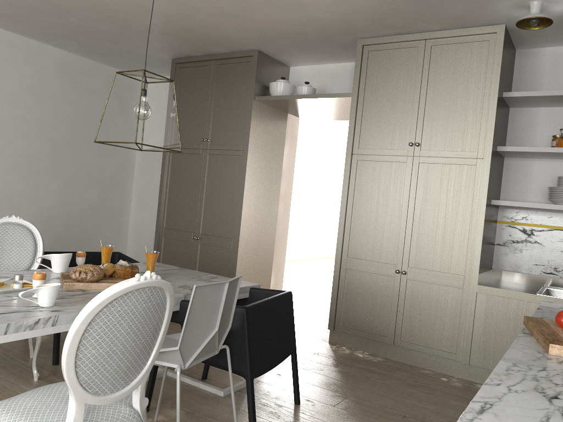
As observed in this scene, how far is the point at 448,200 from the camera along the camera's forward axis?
133 inches

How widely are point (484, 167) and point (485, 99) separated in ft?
1.50

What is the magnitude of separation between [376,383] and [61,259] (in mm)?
1980

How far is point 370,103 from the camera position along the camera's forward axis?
371 centimetres

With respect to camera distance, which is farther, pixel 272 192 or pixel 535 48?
pixel 272 192

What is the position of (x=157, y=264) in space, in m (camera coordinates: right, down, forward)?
(-0.80, 0.35, 3.15)

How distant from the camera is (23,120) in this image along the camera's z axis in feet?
15.3

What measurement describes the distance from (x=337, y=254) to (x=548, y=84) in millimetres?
1962

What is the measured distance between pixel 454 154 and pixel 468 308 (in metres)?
1.04

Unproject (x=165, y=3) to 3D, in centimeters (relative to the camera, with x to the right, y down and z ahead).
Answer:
(-81, -146, 342)

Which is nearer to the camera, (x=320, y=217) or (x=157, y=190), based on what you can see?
(x=157, y=190)

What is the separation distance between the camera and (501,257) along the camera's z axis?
363cm

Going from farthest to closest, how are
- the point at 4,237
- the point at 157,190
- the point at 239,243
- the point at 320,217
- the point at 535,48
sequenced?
the point at 320,217 → the point at 157,190 → the point at 239,243 → the point at 535,48 → the point at 4,237

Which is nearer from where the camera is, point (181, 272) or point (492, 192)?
point (181, 272)

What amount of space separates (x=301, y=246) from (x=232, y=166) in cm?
516

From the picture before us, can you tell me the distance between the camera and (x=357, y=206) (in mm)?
3734

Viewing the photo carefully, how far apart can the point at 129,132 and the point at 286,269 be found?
336 centimetres

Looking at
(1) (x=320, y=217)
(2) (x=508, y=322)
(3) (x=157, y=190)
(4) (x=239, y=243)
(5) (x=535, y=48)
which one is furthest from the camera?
(1) (x=320, y=217)

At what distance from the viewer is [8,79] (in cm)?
451

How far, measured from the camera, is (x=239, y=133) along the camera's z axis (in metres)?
4.37

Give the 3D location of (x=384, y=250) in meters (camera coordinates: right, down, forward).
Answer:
(0.76, 0.29, 3.61)

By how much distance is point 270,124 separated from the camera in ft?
14.8

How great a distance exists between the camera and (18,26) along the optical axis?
14.1 feet
